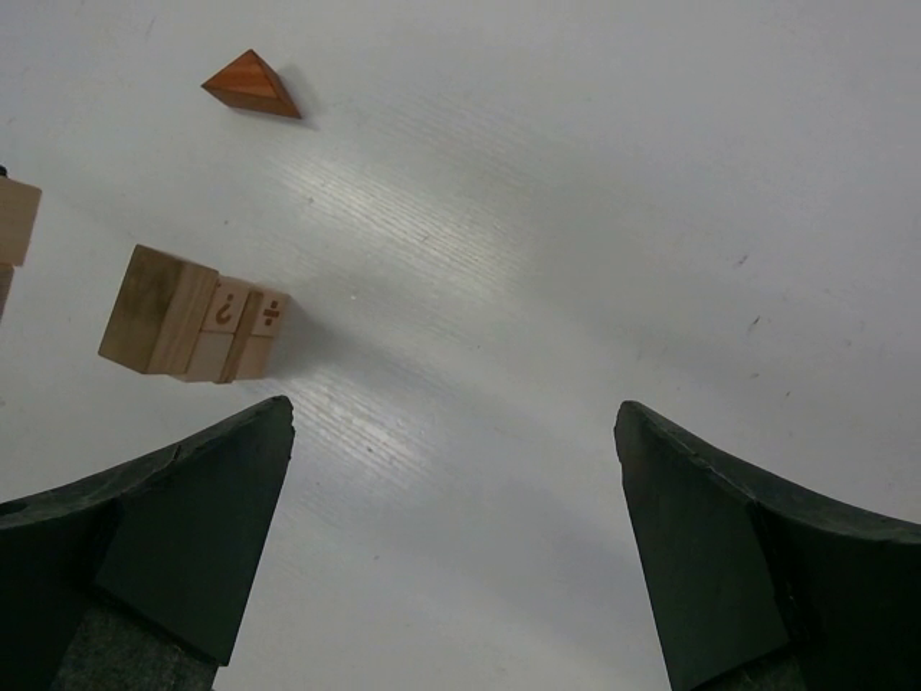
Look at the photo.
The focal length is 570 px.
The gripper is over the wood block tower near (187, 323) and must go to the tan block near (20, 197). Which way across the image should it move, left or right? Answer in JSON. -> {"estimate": "left"}
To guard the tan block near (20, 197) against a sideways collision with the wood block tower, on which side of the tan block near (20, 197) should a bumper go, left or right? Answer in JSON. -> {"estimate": "right"}
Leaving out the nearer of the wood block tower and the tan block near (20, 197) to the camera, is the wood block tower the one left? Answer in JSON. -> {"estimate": "yes"}
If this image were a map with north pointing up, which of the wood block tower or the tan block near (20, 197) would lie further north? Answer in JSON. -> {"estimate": "the tan block"}
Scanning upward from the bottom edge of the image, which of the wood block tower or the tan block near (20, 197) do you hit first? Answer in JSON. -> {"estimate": "the wood block tower"}
